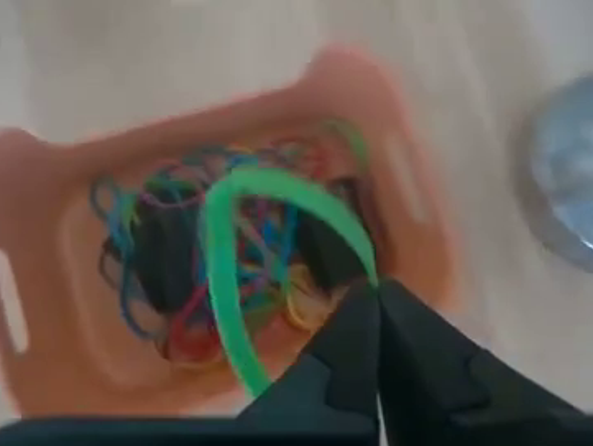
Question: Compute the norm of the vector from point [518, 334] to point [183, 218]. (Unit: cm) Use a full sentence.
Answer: Measured point to point, point [518, 334] and point [183, 218] are 21.9 centimeters apart.

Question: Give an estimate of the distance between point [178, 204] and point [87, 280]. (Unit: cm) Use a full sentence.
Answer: The distance from point [178, 204] to point [87, 280] is 6.9 centimeters.

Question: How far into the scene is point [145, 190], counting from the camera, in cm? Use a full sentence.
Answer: Looking through the camera, point [145, 190] is about 29.9 centimeters away.

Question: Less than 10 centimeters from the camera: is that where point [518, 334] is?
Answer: no

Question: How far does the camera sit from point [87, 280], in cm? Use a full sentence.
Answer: Along the camera's viewing axis, point [87, 280] is 30.5 centimeters out.

